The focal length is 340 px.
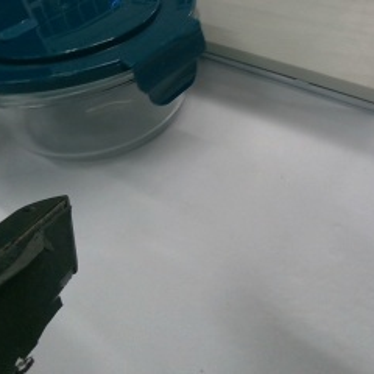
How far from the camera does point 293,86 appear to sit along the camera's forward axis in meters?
0.236

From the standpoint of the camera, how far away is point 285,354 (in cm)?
13.0

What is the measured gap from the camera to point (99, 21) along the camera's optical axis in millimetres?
179

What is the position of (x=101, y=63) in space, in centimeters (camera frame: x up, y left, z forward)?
(5.6, 3.8, 15.6)

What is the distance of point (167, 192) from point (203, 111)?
2.84 inches

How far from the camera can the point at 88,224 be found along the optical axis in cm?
18.1

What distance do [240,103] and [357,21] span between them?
0.126 meters

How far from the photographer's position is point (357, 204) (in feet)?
0.556

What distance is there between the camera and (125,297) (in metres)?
0.153

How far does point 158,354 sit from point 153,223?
0.063m

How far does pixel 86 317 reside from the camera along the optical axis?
150 millimetres

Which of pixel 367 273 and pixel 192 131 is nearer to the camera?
pixel 367 273

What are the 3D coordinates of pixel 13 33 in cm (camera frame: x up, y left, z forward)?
(8.0, 9.0, 18.1)

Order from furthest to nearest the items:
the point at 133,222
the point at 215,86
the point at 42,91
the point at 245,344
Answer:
the point at 215,86 > the point at 133,222 > the point at 42,91 > the point at 245,344

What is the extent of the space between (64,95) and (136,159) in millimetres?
62

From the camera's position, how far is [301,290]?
145 mm

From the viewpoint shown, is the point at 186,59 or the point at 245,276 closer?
the point at 245,276
